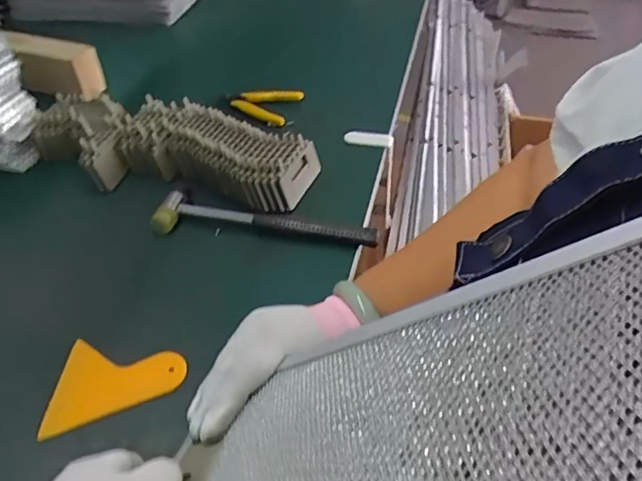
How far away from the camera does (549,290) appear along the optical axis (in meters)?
0.196

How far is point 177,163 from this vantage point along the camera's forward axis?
59.5cm

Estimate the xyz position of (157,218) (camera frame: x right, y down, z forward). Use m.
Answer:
(-0.169, -0.023, 0.526)

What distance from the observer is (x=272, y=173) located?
1.751 ft

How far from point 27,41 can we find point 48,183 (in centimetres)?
26.2

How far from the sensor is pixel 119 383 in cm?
40.5

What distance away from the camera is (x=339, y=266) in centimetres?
52.6

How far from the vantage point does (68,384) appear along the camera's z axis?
39.4cm

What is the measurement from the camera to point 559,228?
216 mm

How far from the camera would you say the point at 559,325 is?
18.4 centimetres

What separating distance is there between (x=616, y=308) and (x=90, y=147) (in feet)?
1.802

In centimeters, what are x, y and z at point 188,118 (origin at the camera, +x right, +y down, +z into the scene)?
(-15.8, -14.6, 61.1)

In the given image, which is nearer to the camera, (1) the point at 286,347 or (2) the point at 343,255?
(1) the point at 286,347

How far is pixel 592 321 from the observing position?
6.73 inches

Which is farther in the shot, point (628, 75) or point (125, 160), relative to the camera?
point (125, 160)

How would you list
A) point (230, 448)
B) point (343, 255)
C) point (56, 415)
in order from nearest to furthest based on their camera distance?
point (230, 448) → point (56, 415) → point (343, 255)

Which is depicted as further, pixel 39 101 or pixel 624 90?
pixel 39 101

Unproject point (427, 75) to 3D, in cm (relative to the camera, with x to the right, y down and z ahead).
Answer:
(20.9, -32.5, 100.8)

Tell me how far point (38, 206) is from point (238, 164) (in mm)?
233

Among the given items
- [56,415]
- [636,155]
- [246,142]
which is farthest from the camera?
[246,142]

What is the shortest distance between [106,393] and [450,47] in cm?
101.3

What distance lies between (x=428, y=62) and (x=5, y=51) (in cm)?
76.0

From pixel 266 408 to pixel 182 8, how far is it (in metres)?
0.913
